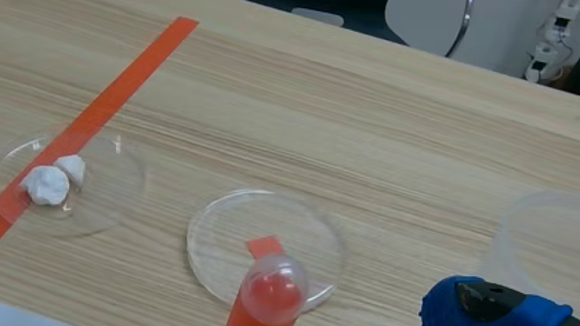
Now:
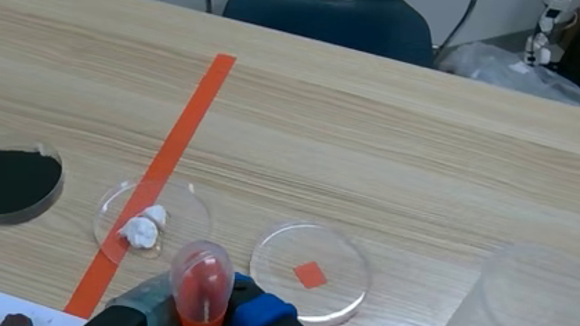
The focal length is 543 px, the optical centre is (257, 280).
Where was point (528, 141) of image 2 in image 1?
[537, 128]
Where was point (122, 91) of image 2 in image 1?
[57, 42]
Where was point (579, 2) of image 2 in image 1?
[564, 55]
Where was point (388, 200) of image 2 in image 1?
[371, 176]
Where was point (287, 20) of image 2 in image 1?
hidden
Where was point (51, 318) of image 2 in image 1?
out of view
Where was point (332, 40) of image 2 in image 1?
hidden
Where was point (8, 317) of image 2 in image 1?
out of view
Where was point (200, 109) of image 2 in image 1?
[150, 67]
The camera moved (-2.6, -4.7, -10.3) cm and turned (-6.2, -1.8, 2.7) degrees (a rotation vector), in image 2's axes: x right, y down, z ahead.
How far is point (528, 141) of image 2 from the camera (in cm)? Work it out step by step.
Match in image 1: (537, 128)
Lens distortion: small
Without the rotation = (537, 128) rotated by (6.2, 1.8, -2.7) degrees = (561, 45)
Shift in y = 45 − 141 = -96 px
Pixels from centre = 45 − 280 = -235 px
Depth = (focal length × move down − pixels from centre × move ahead) / shift = (543 × (-4.7) − (-235) × (-10.3)) / (-96) = (-2552.1 − 2420.5) / (-96) = -4972.6 / (-96) = 51.8 cm
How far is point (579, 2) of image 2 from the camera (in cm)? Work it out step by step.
Match in image 1: (564, 55)
Lens distortion: too large to triangulate
Depth by eye ≈ 152.0 cm
